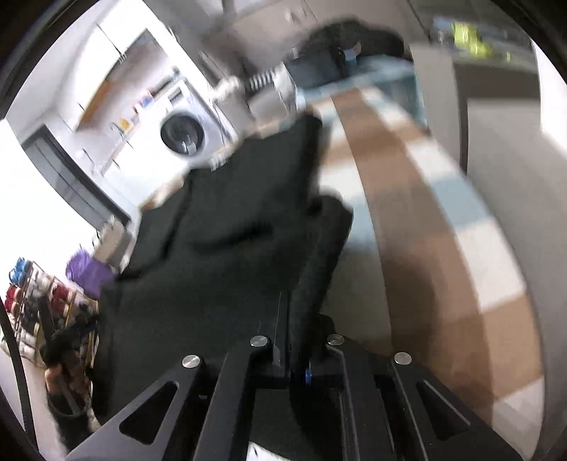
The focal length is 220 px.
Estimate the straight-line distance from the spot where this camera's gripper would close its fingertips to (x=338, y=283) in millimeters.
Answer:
55

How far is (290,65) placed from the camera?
0.835 m

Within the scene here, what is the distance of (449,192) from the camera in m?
0.175

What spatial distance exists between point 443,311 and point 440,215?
9.2 cm

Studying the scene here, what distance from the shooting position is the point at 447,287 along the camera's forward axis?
133mm

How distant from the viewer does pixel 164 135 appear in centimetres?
195.0

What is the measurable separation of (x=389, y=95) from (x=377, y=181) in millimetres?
940

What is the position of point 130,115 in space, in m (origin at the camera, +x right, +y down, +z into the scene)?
(-2.337, -1.866, 2.009)

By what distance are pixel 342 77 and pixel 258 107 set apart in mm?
922

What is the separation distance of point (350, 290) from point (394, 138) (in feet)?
0.785

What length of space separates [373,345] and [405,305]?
0.038 meters

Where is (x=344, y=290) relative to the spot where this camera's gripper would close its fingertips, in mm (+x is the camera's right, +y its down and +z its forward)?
(39, -2, 37)

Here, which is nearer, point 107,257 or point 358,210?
point 358,210

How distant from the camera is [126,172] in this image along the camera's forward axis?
2330 mm

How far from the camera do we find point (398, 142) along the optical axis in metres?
0.256

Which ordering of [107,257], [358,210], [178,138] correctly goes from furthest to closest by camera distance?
[178,138] > [107,257] > [358,210]

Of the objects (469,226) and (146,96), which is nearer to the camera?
(469,226)

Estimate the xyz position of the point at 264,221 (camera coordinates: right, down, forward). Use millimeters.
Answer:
(-33, -28, 240)

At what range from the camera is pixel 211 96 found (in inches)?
65.56

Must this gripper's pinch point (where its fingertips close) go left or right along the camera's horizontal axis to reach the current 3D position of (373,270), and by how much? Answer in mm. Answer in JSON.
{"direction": "right", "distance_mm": 63}

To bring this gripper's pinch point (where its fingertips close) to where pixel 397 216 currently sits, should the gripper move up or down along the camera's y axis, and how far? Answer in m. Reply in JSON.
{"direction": "up", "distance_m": 0.065}

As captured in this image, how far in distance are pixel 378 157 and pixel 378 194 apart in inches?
2.98

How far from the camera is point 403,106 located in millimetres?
817

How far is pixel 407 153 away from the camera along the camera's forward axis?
0.771 ft

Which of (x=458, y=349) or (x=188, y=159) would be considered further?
(x=188, y=159)

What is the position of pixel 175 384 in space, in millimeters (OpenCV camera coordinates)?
(-40, 47, 54)

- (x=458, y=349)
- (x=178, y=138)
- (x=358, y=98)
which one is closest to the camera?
(x=458, y=349)
